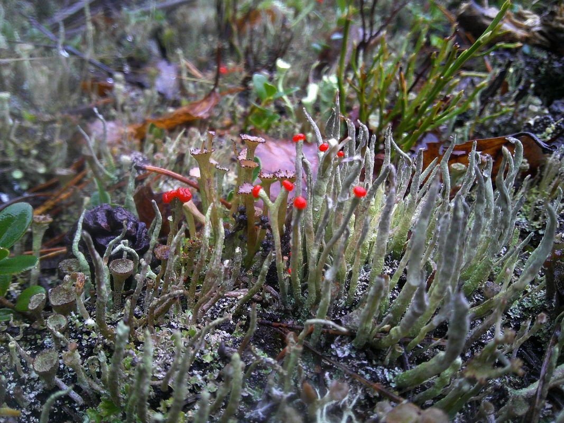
1. nearer the camera? the lichen stalk at (99, 288) or the dead brown leaf at (491, 150)
Reply in plain English.
Comparing how far the lichen stalk at (99, 288) and the dead brown leaf at (491, 150) are from the camera, the nearer is the lichen stalk.
2. Please tell me whether the dark round object at (110, 229) or the dark twig at (359, 377) is farther from the camera. Reply in plain English.
In terms of distance to the camera, between the dark round object at (110, 229) and the dark twig at (359, 377) the larger belongs to the dark round object.
3. how far apart the dead brown leaf at (491, 150) and the dark twig at (359, 377)
Reply in plain English.
distance from the dead brown leaf at (491, 150) to the dark twig at (359, 377) is roughly 2.8 in
4. What's the depth to the dry fallen leaf at (178, 115)? Reply in plain English.
The camera sees the dry fallen leaf at (178, 115) at a depth of 6.7 in.
5. distance from camera to the cup-shaped lichen at (119, 278)? Reply in plain English.
Looking through the camera, the cup-shaped lichen at (119, 278) is about 4.0 in away.
